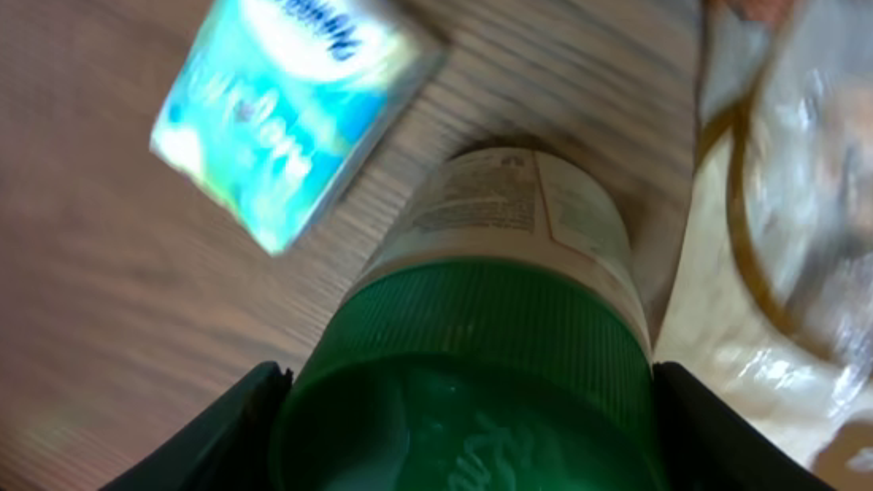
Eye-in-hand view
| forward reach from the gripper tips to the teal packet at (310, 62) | 2.2 in |
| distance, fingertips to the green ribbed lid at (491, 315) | 1.1 in |
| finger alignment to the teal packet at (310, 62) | 1.7 in to the left; 2.0 in up |
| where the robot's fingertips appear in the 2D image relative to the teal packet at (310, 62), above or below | below |
